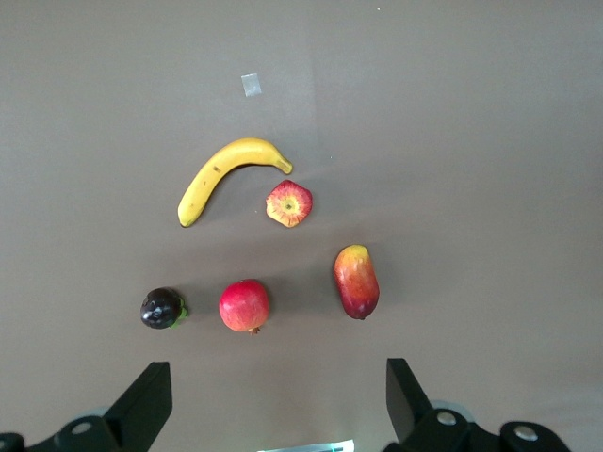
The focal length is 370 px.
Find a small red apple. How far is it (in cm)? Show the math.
Pixel: (289, 203)
Edges: (270, 193), (308, 214)
Apparent span = sqrt((308 - 270)**2 + (214 - 193)**2) = 43 px
Actual span ~ 6.2 cm
Distance from the camera = focal length * actual span / apparent span = 370 * 6.2 / 43 = 53.3 cm
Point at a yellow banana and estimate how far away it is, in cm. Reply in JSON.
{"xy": [214, 172], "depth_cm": 52.9}
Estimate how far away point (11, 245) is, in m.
0.575
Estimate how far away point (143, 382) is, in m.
0.146
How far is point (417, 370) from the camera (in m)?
0.660
